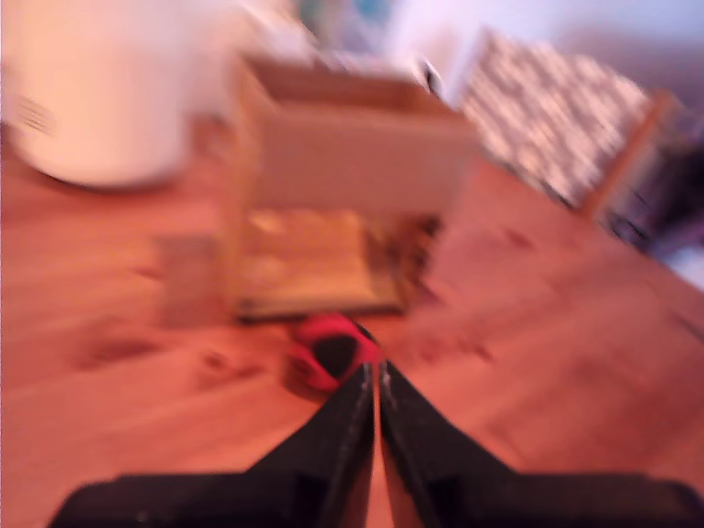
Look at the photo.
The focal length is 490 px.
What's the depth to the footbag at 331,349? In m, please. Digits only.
0.326
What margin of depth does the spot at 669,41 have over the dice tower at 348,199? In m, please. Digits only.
0.711
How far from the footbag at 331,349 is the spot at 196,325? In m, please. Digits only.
0.110
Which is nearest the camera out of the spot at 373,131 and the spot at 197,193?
spot at 373,131
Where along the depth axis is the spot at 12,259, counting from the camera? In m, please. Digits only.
0.385
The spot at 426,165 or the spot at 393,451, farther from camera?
spot at 426,165
